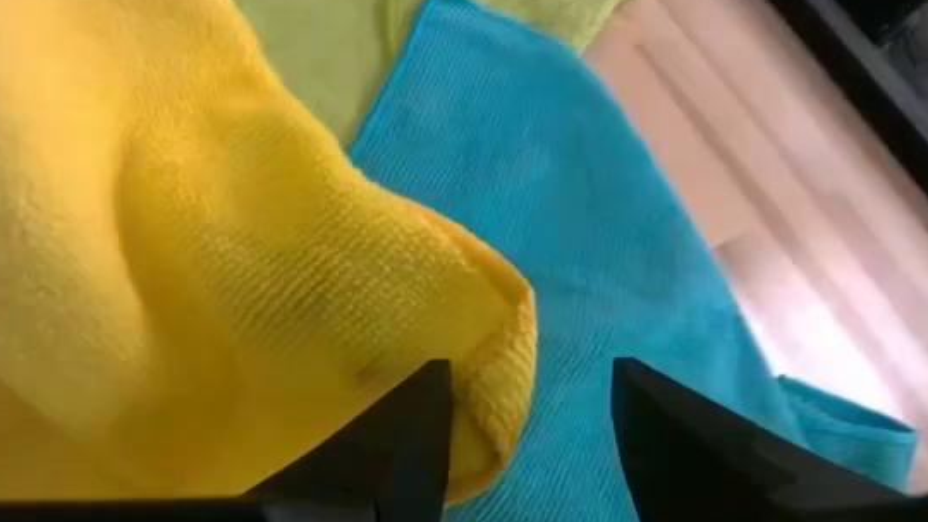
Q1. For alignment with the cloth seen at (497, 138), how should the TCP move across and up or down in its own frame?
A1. Left 0.6 centimetres, up 3.4 centimetres.

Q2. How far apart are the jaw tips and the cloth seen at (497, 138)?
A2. 12.7 centimetres.

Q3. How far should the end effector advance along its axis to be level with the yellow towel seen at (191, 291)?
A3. 3.1 centimetres.

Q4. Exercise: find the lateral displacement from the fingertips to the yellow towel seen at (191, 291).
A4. Left 8.2 centimetres.

